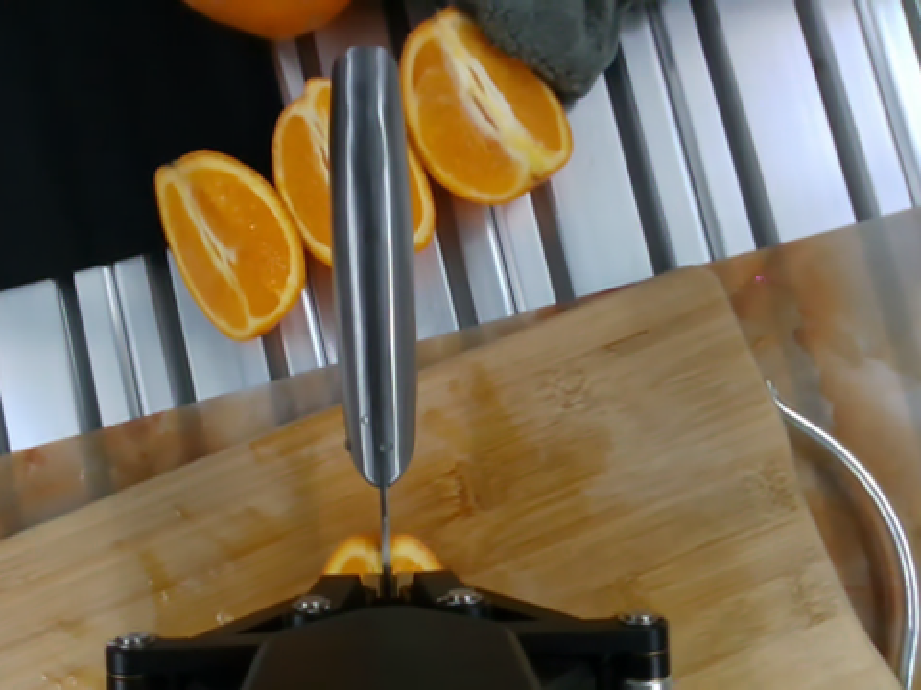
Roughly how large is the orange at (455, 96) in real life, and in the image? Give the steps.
Actual size ≈ 7.3 cm
Edges: (406, 47), (540, 181)
Apparent size = √((540 − 406)² + (181 − 47)²) = 190 px
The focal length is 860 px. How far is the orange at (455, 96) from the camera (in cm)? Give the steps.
Depth = focal length × actual size ÷ apparent size = 860 × 7.3 ÷ 190 = 33.0 cm
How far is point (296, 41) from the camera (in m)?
0.36
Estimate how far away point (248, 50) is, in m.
0.36
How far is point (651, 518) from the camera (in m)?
0.32
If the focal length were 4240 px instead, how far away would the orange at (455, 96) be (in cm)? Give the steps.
Depth = focal length × actual size ÷ apparent size = 4240 × 7.3 ÷ 190 = 162.9 cm
